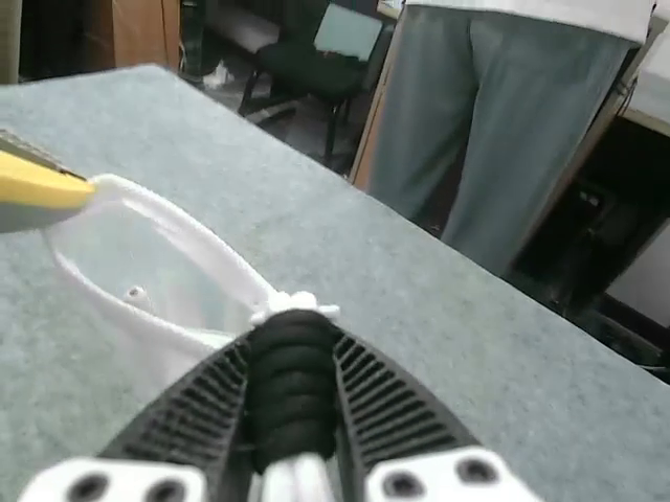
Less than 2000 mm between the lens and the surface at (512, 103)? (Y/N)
Y

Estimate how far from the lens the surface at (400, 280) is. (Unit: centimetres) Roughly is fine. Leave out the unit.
49

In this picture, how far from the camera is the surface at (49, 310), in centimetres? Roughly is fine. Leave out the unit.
38

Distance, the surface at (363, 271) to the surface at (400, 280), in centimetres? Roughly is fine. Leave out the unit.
4

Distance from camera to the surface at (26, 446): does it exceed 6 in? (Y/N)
Y

